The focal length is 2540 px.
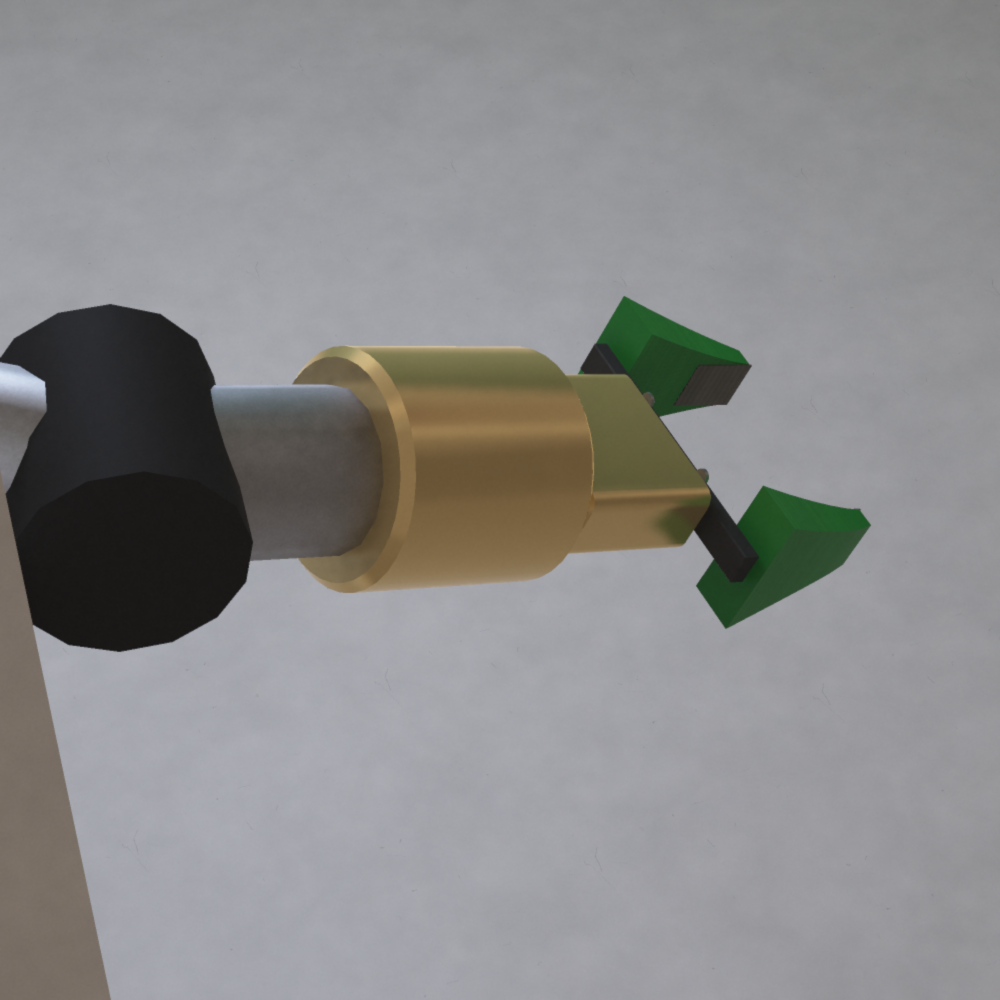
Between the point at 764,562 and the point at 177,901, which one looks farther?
the point at 177,901

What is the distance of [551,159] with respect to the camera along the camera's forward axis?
7.463 feet

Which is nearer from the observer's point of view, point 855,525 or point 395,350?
point 395,350

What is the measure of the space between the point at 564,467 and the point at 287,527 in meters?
0.09

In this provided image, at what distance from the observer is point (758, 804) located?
1728 mm

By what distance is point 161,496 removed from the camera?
0.63 m

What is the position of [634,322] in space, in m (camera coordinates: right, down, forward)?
(0.043, -0.056, 0.806)

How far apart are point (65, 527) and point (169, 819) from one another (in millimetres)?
1121

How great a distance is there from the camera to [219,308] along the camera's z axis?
2.13 meters

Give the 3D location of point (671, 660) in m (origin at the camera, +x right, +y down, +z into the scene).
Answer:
(0.123, 0.115, 1.827)

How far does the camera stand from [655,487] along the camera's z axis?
75.5 cm

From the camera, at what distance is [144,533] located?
2.103 ft

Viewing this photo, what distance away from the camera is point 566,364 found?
6.785ft

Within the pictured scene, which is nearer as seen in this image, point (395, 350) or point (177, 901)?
point (395, 350)

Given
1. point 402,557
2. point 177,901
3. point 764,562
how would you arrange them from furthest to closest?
point 177,901, point 764,562, point 402,557

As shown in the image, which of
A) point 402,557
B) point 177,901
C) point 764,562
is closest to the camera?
point 402,557

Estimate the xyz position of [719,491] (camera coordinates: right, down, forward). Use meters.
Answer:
(0.169, -0.007, 1.955)

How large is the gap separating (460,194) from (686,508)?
1.50 metres

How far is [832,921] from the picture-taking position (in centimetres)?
165.5

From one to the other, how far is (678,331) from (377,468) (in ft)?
0.53

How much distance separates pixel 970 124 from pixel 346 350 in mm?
1685

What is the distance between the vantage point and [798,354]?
2.07 metres

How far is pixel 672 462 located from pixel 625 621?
1.09 m
